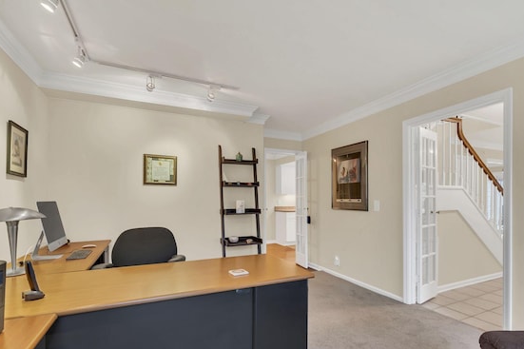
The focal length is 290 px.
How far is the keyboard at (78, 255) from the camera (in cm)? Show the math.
Endpoints: (67, 256), (90, 254)
Actual size ≈ 19.7 cm
Size in pixels = sqrt((90 - 67)^2 + (256 - 254)^2) = 23 px
Distance from the camera = focal length * actual size / size in pixels = 290 * 19.7 / 23 = 248.4 cm
